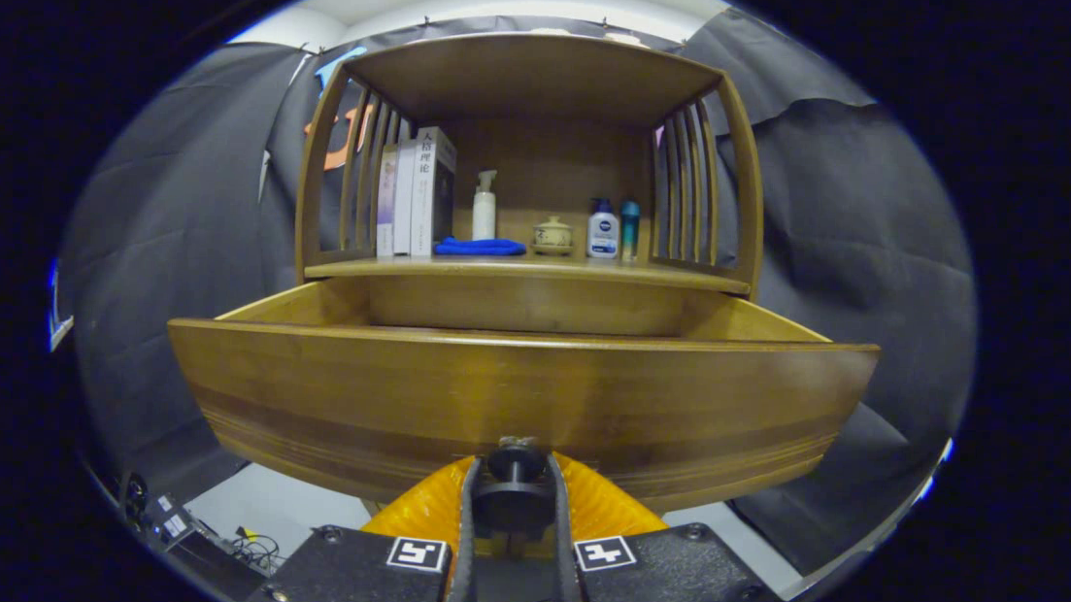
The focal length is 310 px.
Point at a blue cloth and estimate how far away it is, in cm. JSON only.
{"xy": [485, 248], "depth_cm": 49.8}
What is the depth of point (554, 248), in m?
0.556
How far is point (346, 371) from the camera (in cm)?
13.2
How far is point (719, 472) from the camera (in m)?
0.149
